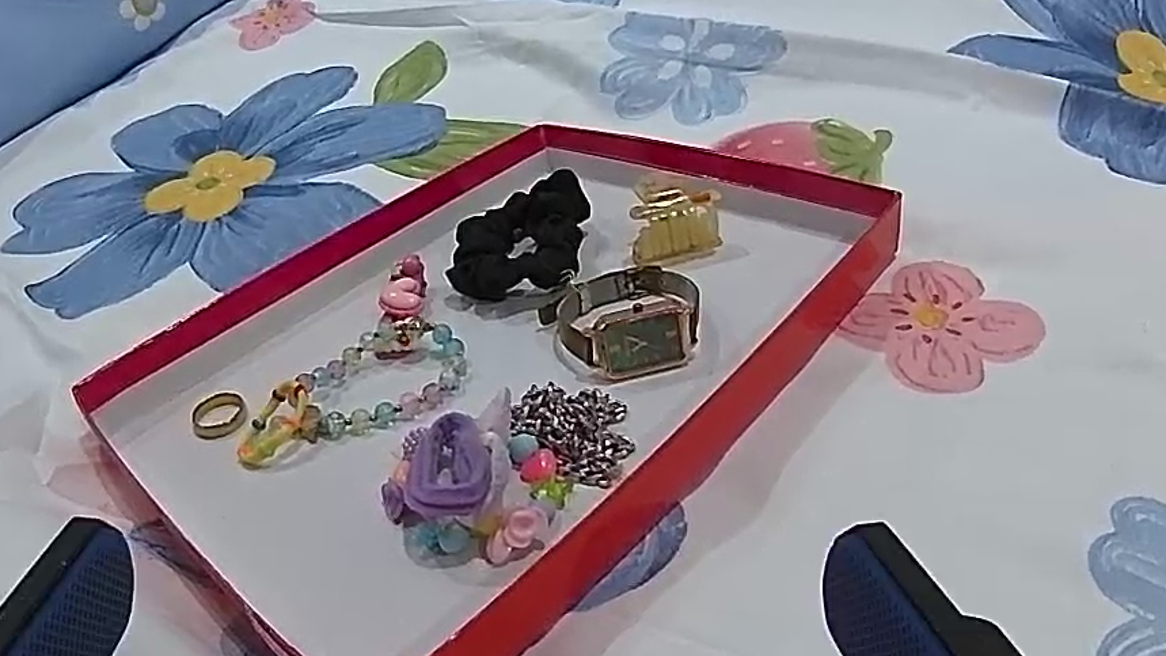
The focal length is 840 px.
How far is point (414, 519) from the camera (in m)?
0.26
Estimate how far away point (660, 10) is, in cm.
52.9
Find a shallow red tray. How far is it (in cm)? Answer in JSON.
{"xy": [781, 332], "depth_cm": 25.8}
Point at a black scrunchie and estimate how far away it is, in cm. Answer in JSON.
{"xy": [520, 232], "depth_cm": 38.9}
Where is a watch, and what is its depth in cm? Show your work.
Pixel: (630, 332)
Endpoints: (554, 338), (701, 310)
Size in pixels = sqrt((701 - 554)^2 + (338 - 310)^2) = 150 px
Physical size: about 5.5 cm
Depth = focal length * physical size / size in pixels = 840 * 5.5 / 150 = 30.8 cm
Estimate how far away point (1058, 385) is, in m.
0.24
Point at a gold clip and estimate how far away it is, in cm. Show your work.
Pixel: (675, 222)
Endpoints: (635, 222), (718, 222)
Size in pixels = 718 - 635 = 83 px
Physical size: about 3.7 cm
Depth = focal length * physical size / size in pixels = 840 * 3.7 / 83 = 37.4 cm
